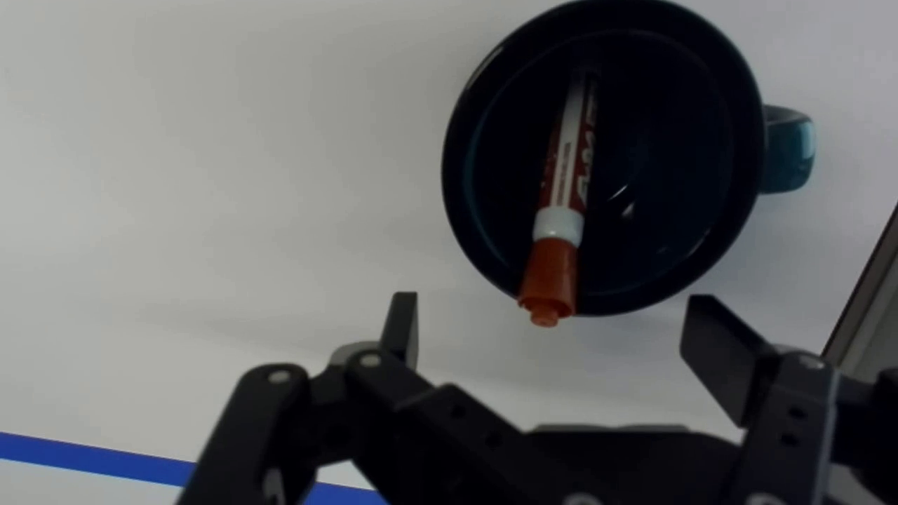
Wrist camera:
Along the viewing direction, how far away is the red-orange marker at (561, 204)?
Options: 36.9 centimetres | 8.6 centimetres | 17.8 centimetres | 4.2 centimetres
17.8 centimetres
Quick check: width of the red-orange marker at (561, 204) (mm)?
17 millimetres
